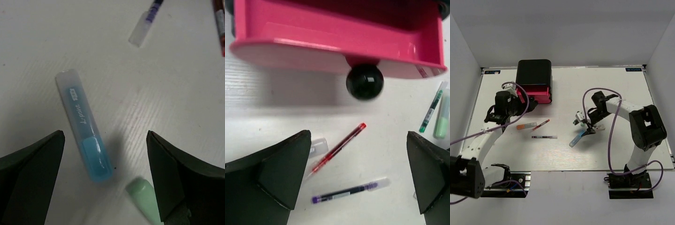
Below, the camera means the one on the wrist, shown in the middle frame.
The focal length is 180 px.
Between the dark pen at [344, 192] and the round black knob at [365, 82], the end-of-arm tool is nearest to the round black knob.
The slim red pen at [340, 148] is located 15.5 cm from the end effector's fingertips.
